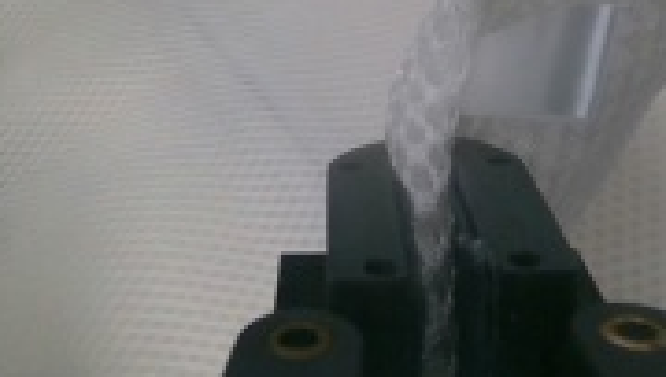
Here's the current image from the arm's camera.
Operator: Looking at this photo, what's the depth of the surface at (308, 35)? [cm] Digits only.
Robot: 25.7
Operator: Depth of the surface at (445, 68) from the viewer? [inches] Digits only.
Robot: 4.1
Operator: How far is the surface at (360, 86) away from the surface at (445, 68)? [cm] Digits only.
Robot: 13.1
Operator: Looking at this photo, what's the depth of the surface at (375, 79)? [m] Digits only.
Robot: 0.235
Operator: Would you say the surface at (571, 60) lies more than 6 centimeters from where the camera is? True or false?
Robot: true
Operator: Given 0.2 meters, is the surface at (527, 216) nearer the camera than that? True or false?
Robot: true
